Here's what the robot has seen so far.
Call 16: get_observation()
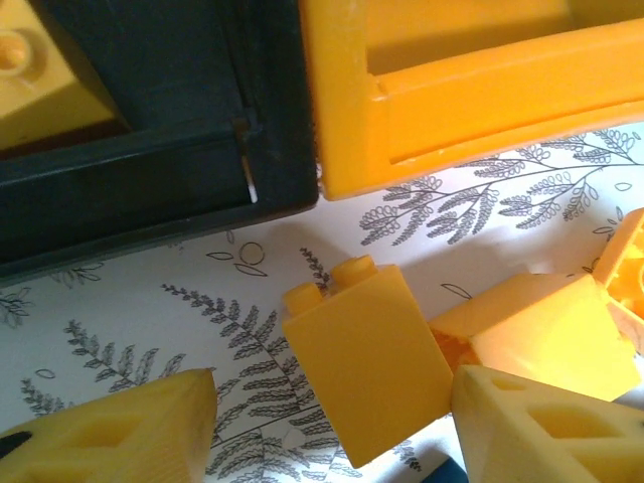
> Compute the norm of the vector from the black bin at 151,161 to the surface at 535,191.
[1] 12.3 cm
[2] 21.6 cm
[1] 12.3 cm
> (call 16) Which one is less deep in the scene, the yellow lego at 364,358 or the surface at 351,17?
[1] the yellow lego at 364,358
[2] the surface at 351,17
[2] the surface at 351,17
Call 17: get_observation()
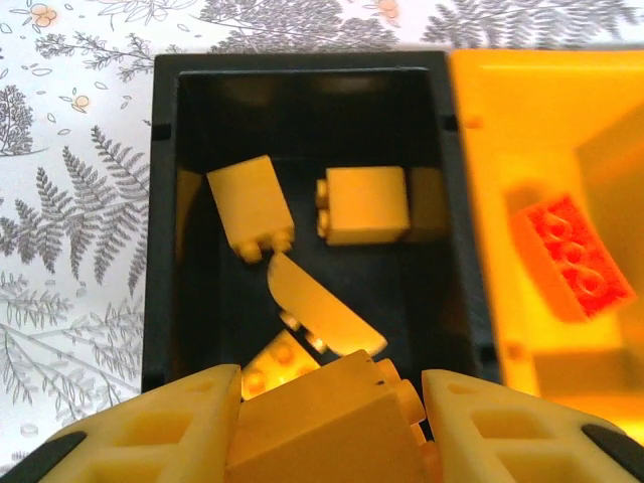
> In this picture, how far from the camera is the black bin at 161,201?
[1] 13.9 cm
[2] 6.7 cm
[1] 13.9 cm
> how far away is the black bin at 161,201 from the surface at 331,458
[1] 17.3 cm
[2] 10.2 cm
[2] 10.2 cm
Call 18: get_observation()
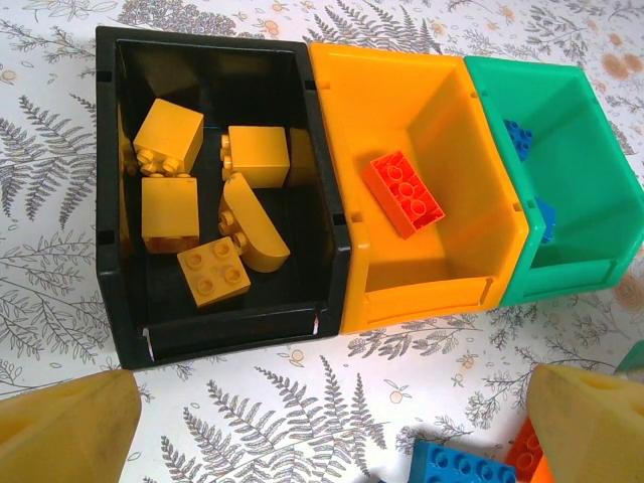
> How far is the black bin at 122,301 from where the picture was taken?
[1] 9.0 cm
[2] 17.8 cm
[2] 17.8 cm
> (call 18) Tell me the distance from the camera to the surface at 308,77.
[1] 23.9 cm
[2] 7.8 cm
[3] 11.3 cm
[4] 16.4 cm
[1] 23.9 cm
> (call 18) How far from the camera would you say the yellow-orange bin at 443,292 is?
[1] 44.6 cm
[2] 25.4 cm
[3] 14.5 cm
[2] 25.4 cm
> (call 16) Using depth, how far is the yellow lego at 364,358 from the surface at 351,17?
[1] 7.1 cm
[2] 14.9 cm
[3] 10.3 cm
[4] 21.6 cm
[1] 7.1 cm
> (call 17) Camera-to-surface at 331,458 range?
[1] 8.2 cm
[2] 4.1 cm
[1] 8.2 cm
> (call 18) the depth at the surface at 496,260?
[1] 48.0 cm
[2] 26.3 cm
[2] 26.3 cm
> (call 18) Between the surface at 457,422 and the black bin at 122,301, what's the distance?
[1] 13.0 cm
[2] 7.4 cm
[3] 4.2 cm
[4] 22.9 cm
[4] 22.9 cm
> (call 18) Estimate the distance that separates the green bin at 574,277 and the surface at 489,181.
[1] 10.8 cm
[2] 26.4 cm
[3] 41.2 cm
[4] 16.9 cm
[1] 10.8 cm
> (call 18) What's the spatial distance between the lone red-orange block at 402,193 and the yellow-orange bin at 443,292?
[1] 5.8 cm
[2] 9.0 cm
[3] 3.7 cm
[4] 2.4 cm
[2] 9.0 cm
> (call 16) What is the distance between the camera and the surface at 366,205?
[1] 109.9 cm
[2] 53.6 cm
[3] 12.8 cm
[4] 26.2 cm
[3] 12.8 cm
